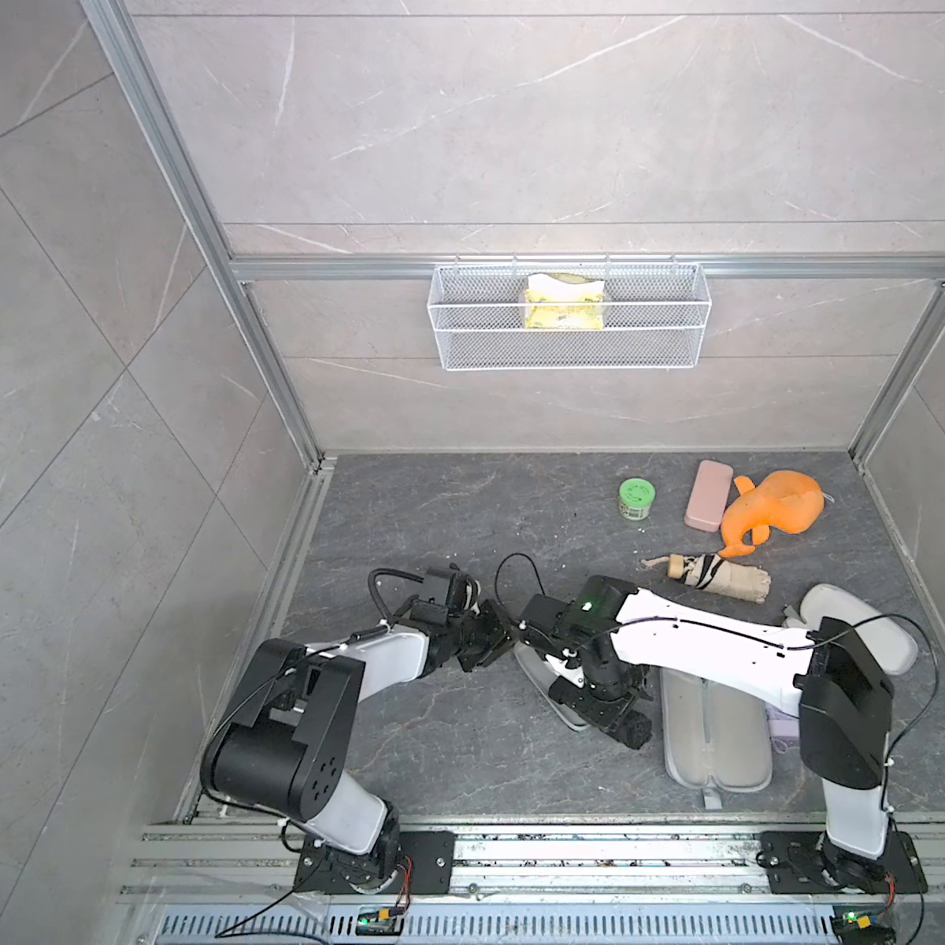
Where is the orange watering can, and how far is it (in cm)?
(791, 501), 105.6 cm
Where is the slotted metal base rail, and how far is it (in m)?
(466, 883), 0.739 m
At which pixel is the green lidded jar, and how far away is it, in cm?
(637, 494), 110.2 cm
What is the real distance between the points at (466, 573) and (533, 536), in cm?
32.3
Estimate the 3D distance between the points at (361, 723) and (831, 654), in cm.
68.4
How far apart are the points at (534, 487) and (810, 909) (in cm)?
80.0
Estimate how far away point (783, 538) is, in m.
1.095
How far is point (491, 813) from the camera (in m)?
0.799
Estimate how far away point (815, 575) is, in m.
1.043
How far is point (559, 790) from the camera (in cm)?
81.4
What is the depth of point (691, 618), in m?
0.544
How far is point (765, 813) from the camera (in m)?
0.796
